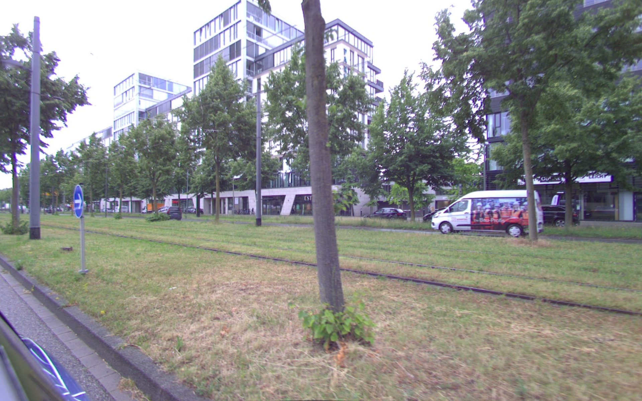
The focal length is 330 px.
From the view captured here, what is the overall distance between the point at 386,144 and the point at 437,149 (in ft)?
18.4

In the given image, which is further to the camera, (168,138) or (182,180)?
(182,180)

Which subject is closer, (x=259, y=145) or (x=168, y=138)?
(x=259, y=145)

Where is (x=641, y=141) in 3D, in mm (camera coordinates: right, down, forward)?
(17409, -3010, 17869)

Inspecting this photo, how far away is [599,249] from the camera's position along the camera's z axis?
1004 cm

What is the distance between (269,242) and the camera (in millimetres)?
12031

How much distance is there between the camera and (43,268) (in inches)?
270

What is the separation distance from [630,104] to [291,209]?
43.7 m

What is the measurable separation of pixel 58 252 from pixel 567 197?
63.7 ft

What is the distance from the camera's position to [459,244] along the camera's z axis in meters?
11.4

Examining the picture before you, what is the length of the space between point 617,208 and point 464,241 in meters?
26.3

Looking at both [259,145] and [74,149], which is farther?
[74,149]

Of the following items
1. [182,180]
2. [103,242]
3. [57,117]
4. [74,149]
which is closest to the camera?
[103,242]

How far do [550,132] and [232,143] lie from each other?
2065cm

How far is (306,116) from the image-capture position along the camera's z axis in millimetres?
3118

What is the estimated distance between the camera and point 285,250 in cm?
1005

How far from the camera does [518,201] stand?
52.7 ft

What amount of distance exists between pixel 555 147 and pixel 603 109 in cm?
334

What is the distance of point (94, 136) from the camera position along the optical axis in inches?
1770

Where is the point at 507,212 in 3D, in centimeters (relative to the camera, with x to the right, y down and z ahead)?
(930, 62, 1623)

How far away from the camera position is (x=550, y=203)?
50.0 ft

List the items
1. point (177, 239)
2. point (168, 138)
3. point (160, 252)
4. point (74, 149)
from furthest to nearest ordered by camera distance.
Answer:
point (74, 149) → point (168, 138) → point (177, 239) → point (160, 252)

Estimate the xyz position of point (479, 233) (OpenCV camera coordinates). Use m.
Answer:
(6.67, 1.36, 13.61)
